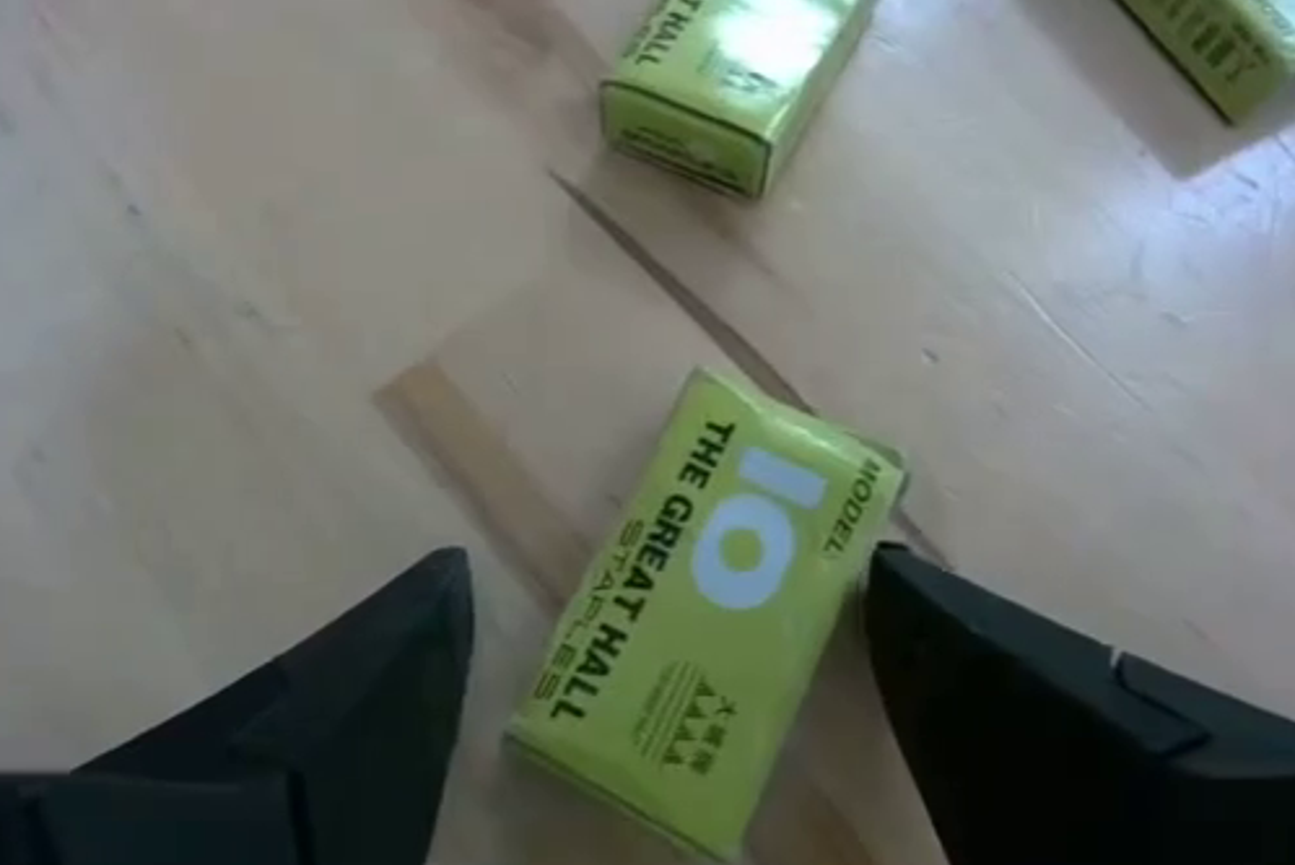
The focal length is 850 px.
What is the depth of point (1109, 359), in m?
0.117
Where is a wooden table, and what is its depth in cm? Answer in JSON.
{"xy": [118, 302], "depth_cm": 11.3}
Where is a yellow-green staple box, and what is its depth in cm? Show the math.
Pixel: (712, 611)
Edges: (616, 804), (802, 412)
Span in pixels = √((802 - 616)² + (804 - 412)²) = 434 px
Actual span ≈ 4.6 cm
Depth = focal length · actual span / span in pixels = 850 · 4.6 / 434 = 9.0 cm
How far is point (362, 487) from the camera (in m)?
0.107
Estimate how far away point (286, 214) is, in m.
0.119
